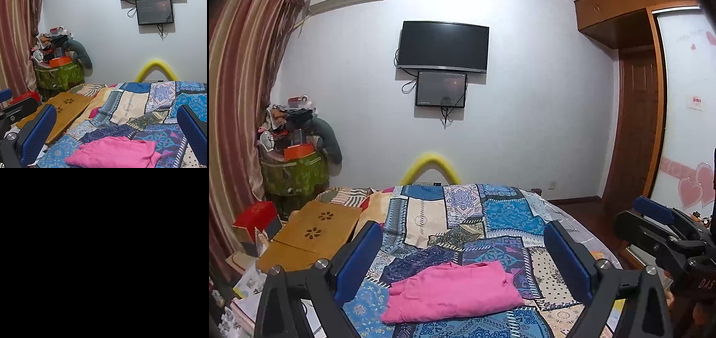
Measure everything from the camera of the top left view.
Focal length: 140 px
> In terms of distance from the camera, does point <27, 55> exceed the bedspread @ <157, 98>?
yes
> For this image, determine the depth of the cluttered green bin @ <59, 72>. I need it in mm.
Maybe 1659 millimetres.
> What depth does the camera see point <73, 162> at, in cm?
Its depth is about 42.3 centimetres.
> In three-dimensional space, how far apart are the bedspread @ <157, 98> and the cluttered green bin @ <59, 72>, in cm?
About 122.0 centimetres apart.
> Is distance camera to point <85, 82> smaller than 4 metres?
yes
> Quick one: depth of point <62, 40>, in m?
Depth: 1.706 metres.
